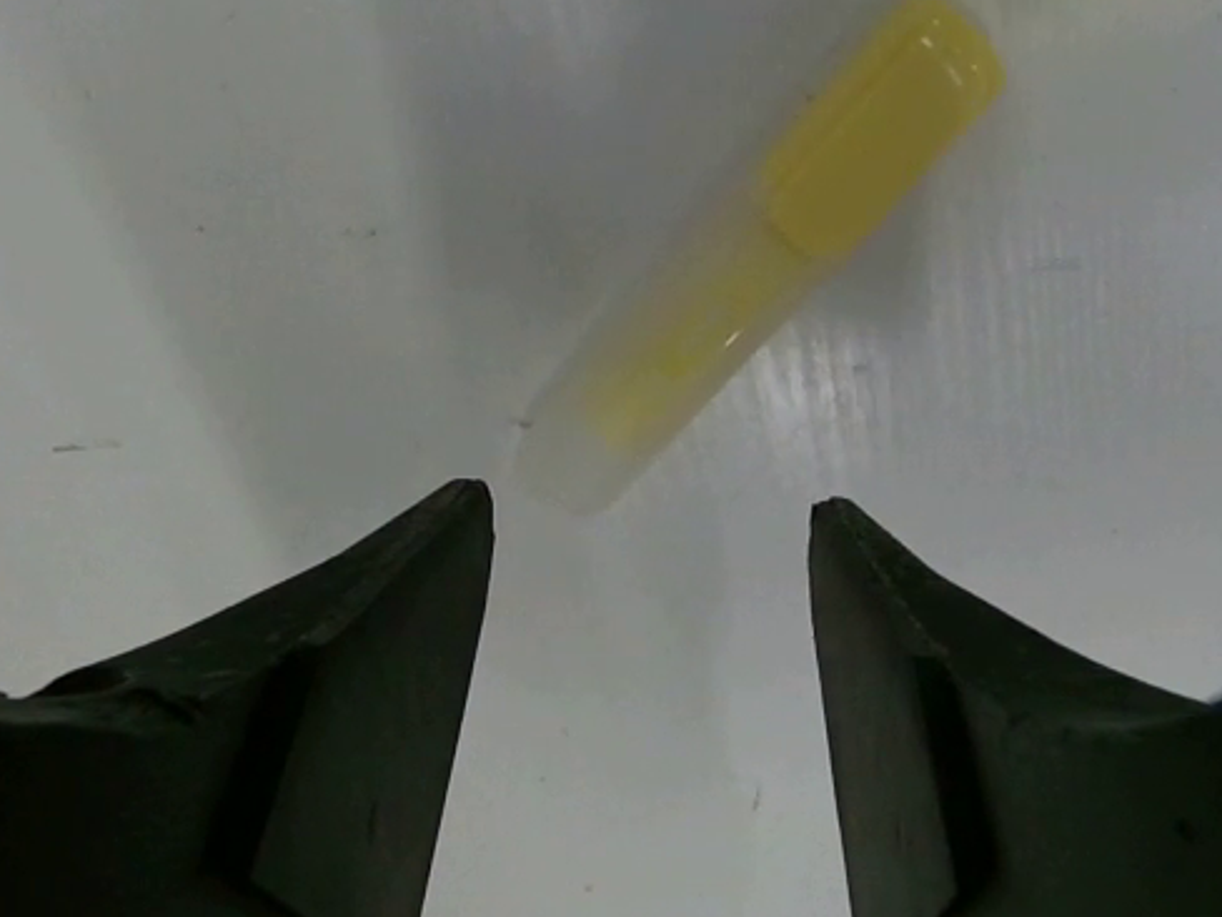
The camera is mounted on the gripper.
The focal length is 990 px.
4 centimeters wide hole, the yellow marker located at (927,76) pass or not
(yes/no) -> yes
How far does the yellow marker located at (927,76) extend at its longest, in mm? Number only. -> 125
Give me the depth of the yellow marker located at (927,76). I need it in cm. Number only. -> 16.9
